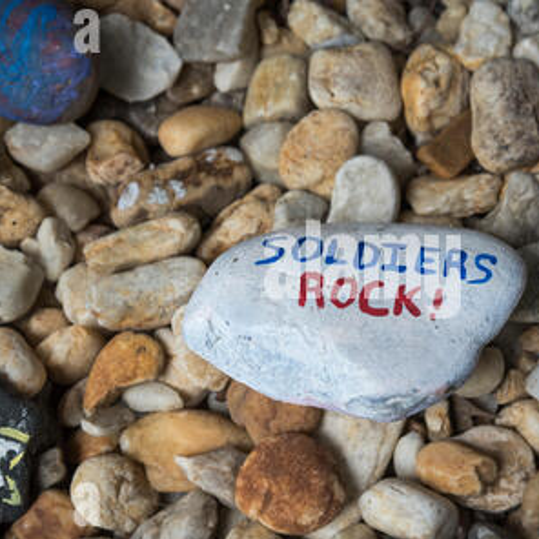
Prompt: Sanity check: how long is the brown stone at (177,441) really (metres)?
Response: It comes to about 0.039 metres.

